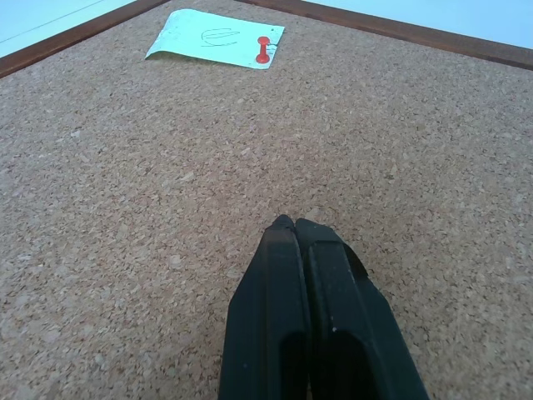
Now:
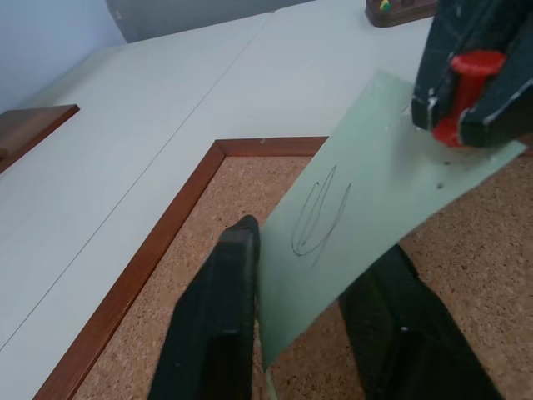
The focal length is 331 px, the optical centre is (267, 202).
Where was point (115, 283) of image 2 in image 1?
[53, 36]
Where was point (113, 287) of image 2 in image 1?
[51, 38]
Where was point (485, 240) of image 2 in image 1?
[335, 75]
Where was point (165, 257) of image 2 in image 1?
[102, 33]
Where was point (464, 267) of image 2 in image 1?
[307, 84]
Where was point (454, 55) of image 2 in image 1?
moved
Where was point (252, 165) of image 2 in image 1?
[208, 0]
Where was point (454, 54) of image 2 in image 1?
out of view
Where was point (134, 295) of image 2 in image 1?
[64, 45]
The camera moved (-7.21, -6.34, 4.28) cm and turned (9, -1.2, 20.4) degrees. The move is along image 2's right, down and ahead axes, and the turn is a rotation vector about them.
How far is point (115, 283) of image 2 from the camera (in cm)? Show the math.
Same point in image 1: (53, 36)
Lens distortion: small
With the camera's turn undone = (53, 36) rotated by (-9, 1.2, -20.4) degrees = (39, 174)
Disparity in y = 174 − 283 = -109 px
Pixels from centre = 174 − 202 = -28 px
Depth = (focal length × move down − pixels from centre × move ahead) ÷ disparity = (331 × (-6.34) − (-28) × 4.28) ÷ (-109) = (-2098.54 − (-119.84)) ÷ (-109) = -1978.7 ÷ (-109) = 18.2 cm
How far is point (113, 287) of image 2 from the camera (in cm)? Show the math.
Same point in image 1: (51, 38)
Lens distortion: small
With the camera's turn undone = (51, 38) rotated by (-9, 1.2, -20.4) degrees = (38, 177)
Disparity in y = 177 − 287 = -110 px
Pixels from centre = 177 − 202 = -25 px
Depth = (focal length × move down − pixels from centre × move ahead) ÷ disparity = (331 × (-6.34) − (-25) × 4.28) ÷ (-110) = (-2098.54 − (-107)) ÷ (-110) = -1991.54 ÷ (-110) = 18.1 cm
